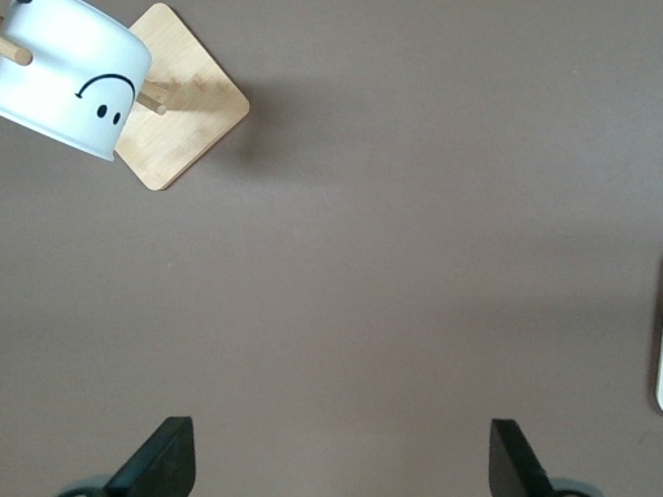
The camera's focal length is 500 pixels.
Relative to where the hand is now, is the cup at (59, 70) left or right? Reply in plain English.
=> Compared with the jaws, the cup at (59, 70) is off to the left.
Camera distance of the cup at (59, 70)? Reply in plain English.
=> Along the camera's viewing axis, the cup at (59, 70) is 0.315 meters out.
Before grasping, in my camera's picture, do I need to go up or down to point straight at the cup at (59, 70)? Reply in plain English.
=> In the wrist camera frame, the gripper points at the cup at (59, 70) by going up.
